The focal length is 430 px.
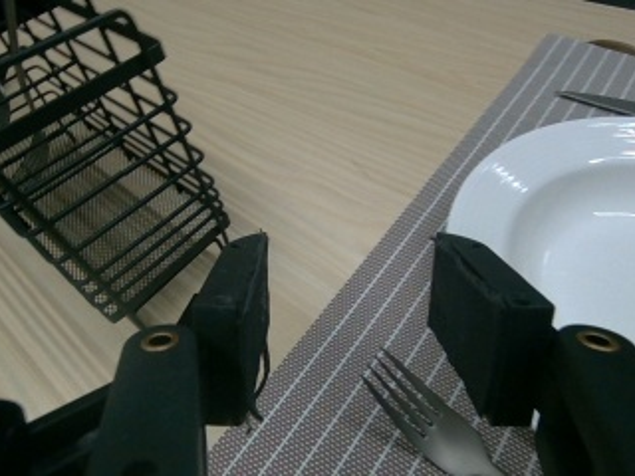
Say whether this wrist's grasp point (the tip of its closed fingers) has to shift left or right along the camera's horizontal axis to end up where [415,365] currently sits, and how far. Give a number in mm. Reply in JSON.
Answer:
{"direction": "right", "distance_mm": 40}

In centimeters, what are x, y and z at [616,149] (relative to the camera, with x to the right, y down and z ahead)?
(16.7, -5.0, 24.2)

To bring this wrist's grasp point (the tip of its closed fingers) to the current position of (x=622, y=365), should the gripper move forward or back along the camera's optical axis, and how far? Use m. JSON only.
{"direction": "back", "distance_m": 0.050}

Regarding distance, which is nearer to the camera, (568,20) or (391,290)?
(391,290)

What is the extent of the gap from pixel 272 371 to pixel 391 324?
6.5 cm

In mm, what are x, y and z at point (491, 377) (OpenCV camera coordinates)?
(30, 24, 75)

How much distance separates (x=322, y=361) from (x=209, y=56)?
317 millimetres

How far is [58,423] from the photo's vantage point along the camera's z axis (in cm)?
6.1

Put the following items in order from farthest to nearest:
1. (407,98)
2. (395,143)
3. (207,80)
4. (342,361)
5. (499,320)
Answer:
(207,80) > (407,98) > (395,143) > (342,361) > (499,320)

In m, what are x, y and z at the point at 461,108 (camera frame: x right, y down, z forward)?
(0.108, -0.098, 0.325)

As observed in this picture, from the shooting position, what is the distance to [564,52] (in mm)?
355

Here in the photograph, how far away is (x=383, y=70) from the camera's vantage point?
0.364 meters

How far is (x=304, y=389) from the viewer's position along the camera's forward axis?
207 millimetres

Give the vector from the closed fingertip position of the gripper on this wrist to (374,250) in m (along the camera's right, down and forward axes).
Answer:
(0.025, 0.001, 0.140)

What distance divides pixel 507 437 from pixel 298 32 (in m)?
0.380

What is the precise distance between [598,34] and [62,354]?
469 millimetres

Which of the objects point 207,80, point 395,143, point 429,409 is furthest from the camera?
point 207,80

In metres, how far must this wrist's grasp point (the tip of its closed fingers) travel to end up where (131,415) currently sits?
0.069

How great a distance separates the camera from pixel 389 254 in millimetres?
249

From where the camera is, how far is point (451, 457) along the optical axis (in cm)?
18.0

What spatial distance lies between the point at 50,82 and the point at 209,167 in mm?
218

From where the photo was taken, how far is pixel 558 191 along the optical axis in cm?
23.8

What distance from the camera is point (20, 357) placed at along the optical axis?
0.753 feet

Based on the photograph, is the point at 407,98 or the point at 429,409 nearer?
the point at 429,409

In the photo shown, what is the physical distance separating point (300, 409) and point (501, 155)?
0.561 feet

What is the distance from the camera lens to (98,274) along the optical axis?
184 mm

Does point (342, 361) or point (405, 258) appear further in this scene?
point (405, 258)
